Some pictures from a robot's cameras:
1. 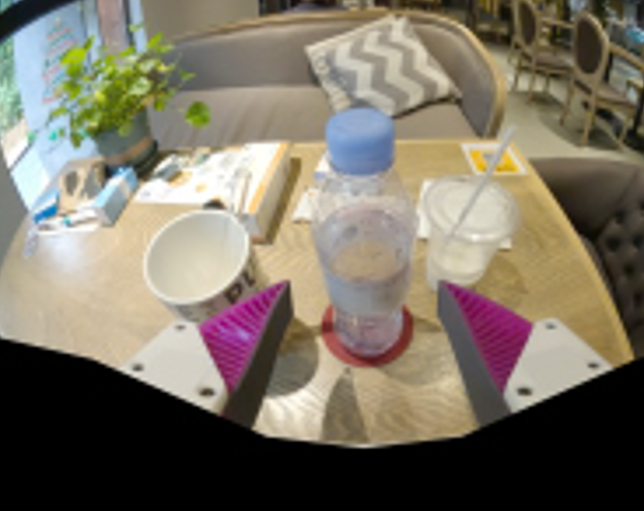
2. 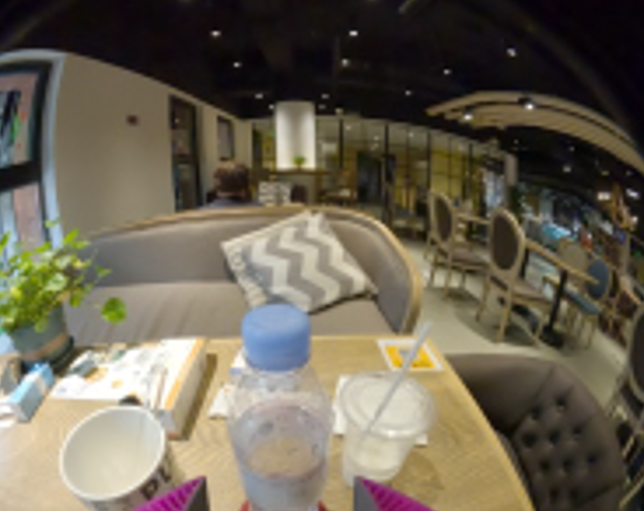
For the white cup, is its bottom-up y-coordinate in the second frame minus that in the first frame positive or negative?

negative

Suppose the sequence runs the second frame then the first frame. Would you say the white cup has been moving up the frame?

yes

